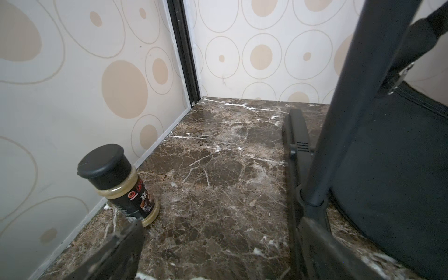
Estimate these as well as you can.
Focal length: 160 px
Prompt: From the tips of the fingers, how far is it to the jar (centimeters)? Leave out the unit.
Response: 12.3

